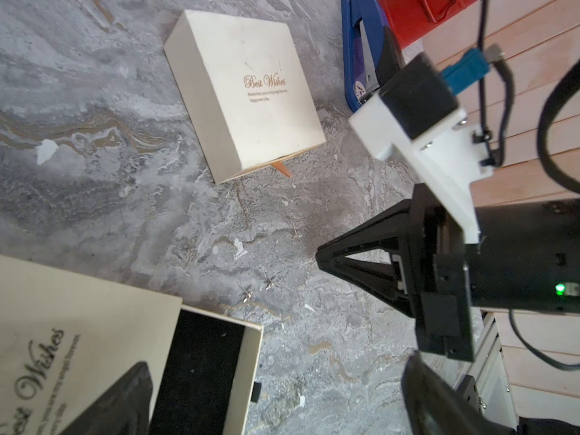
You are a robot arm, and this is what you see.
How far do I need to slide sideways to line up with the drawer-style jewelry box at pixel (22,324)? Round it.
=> About 0.09 meters left, I think.
